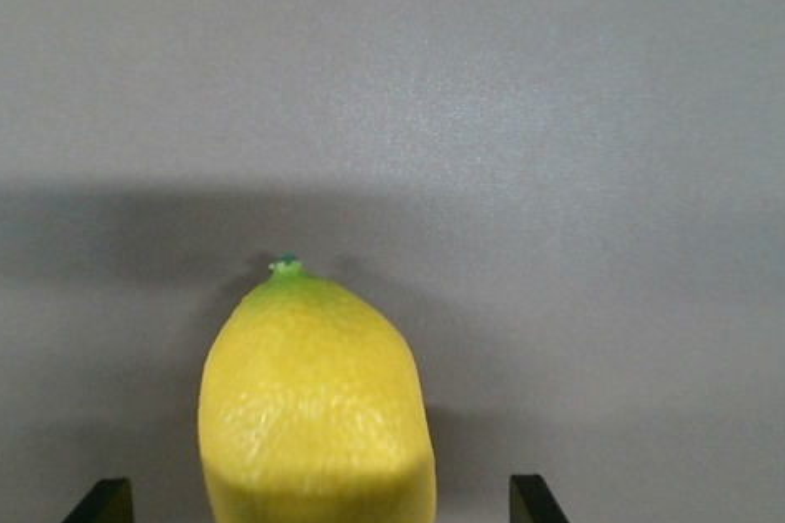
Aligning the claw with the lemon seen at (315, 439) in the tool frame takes 1 millimetre to the left and 18 millimetres up.
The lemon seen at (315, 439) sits 148 millimetres from the camera.
